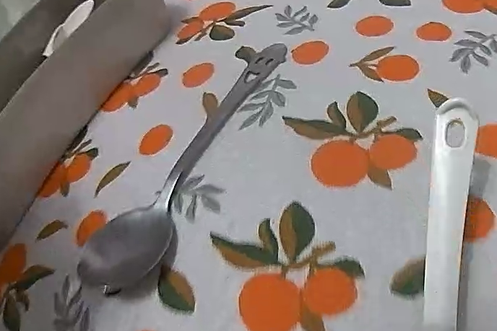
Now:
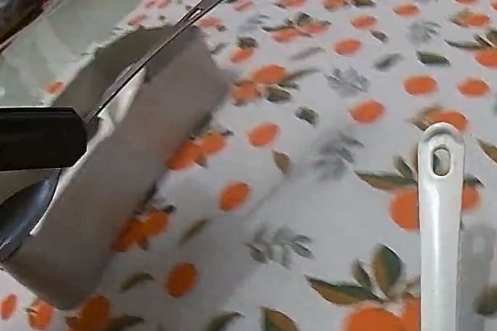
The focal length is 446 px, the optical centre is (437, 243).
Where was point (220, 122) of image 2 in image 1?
[159, 61]
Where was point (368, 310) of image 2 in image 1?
[268, 276]
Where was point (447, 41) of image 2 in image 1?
out of view
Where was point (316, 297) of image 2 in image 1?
[215, 256]
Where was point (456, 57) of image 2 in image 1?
out of view
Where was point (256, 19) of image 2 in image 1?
out of view
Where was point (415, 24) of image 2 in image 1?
out of view
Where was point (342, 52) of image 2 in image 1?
out of view
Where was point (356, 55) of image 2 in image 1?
out of view
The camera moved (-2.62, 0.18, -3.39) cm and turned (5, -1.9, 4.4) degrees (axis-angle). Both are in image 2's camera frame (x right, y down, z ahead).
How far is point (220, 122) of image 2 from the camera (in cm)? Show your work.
In image 1: (159, 61)
Lens distortion: too large to triangulate
Estimated depth ≈ 27.3 cm
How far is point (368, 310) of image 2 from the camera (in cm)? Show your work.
In image 1: (268, 276)
Lens distortion: too large to triangulate
Estimated depth ≈ 19.4 cm
